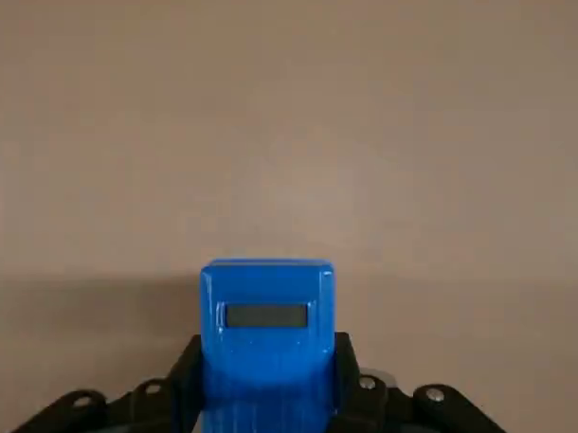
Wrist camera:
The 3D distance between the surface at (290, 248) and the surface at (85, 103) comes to 0.161 m.
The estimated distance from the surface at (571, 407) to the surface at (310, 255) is 0.206 m.
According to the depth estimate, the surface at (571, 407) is 0.244 m from the camera.
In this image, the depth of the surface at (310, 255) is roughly 0.238 m.
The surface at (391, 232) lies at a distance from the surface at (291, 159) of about 0.083 m.
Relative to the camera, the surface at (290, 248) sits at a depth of 0.237 m.
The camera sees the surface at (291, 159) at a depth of 0.243 m.
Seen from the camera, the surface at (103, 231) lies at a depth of 0.228 m.
